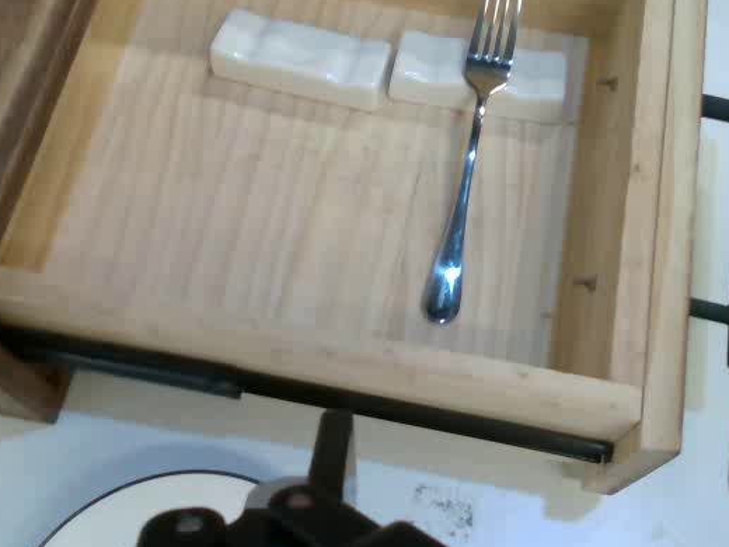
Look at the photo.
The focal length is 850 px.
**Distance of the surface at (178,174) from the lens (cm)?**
around 50.5 cm

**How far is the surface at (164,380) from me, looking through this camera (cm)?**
around 41.1 cm

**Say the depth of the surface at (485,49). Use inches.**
around 19.8 in

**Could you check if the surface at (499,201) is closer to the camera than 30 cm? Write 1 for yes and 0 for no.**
0

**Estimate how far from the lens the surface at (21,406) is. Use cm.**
around 44.1 cm

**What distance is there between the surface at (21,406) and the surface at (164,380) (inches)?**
around 3.4 in

